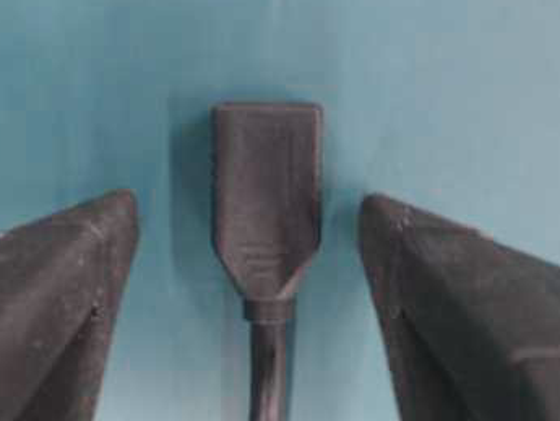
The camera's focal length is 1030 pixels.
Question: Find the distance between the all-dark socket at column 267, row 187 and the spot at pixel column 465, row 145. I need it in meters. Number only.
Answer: 0.030

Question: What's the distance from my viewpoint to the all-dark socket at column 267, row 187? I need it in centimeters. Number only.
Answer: 15.8

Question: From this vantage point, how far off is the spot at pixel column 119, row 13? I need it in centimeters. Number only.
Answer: 14.4

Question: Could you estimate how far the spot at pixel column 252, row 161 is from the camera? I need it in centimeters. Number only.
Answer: 15.7

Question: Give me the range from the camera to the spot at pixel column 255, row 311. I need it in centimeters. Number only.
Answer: 16.2

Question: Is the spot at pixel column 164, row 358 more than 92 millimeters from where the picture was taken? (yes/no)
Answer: Yes

